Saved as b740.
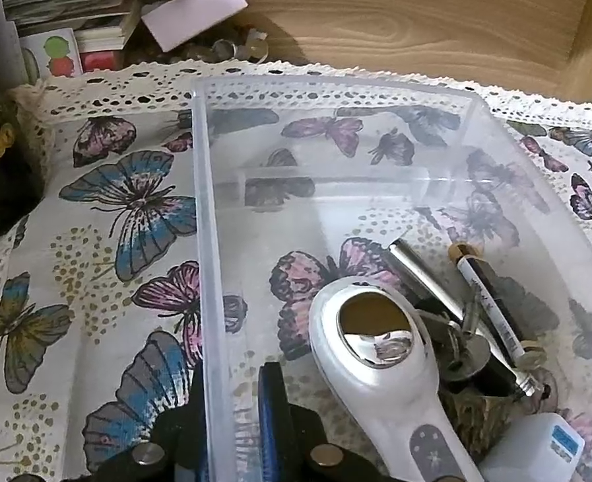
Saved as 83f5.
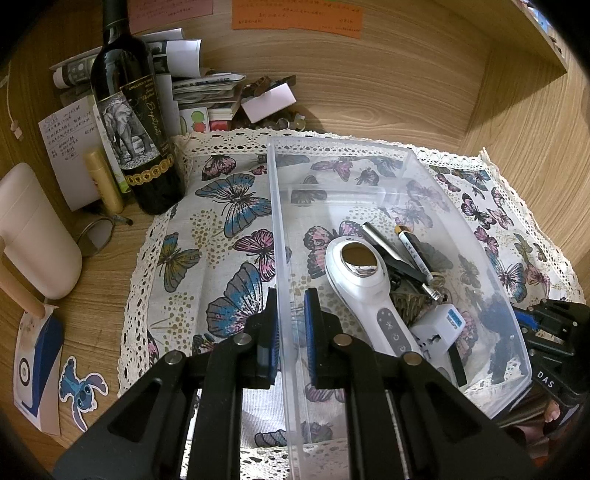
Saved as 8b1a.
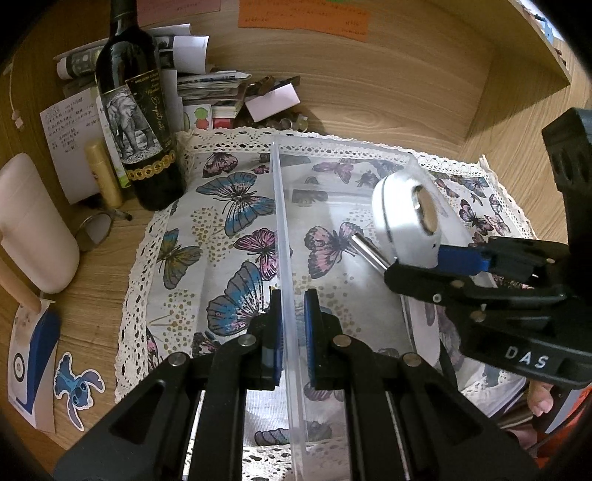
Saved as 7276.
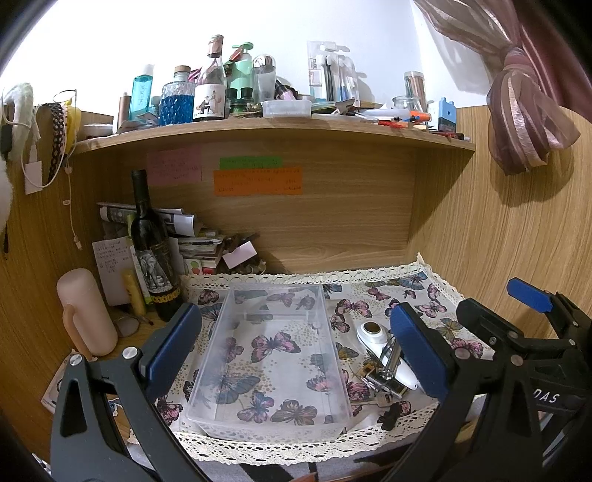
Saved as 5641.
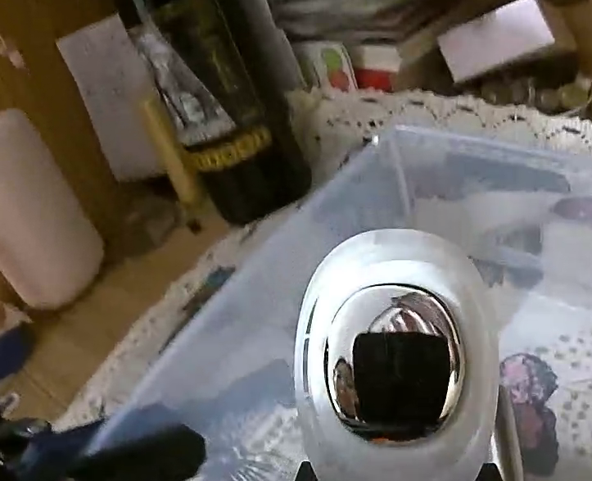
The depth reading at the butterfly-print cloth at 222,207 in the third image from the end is 23.7 centimetres.
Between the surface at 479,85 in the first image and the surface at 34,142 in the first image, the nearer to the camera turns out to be the surface at 34,142 in the first image.
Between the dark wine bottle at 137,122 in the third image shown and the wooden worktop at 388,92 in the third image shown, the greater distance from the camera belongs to the wooden worktop.
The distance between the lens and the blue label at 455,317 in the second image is 12.9 centimetres.
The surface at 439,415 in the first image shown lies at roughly 13.6 centimetres from the camera.
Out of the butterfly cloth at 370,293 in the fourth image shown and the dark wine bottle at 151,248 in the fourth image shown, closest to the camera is the dark wine bottle.
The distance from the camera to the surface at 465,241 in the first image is 23.5 centimetres.
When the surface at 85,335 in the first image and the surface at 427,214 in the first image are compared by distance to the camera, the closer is the surface at 85,335 in the first image.
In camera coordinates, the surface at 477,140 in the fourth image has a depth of 30.9 centimetres.
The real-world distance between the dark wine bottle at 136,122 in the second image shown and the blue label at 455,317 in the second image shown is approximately 32.1 centimetres.
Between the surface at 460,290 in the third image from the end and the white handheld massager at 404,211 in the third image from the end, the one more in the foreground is the surface at 460,290 in the third image from the end.
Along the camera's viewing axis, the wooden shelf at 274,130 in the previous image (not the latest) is 30.4 centimetres out.
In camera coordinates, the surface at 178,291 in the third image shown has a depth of 17.0 centimetres.
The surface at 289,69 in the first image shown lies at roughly 28.0 centimetres from the camera.
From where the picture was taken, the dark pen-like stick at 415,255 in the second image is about 19.5 centimetres away.
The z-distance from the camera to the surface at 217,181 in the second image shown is 26.4 centimetres.
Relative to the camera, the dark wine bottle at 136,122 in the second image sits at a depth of 15.8 centimetres.
